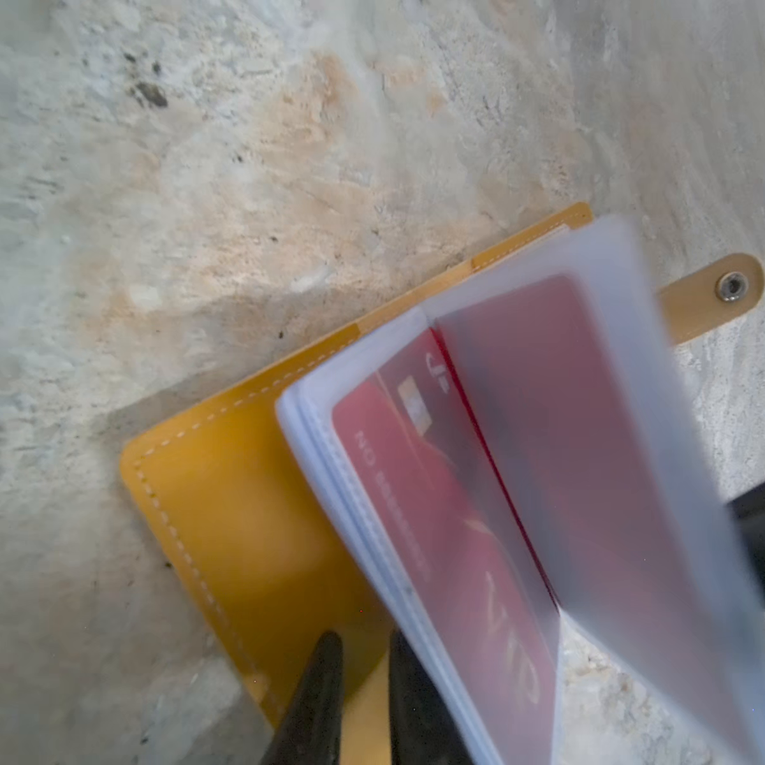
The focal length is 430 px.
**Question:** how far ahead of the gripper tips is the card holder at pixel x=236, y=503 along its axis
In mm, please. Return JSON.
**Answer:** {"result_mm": 9}

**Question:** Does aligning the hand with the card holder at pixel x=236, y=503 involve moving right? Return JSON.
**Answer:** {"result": false}

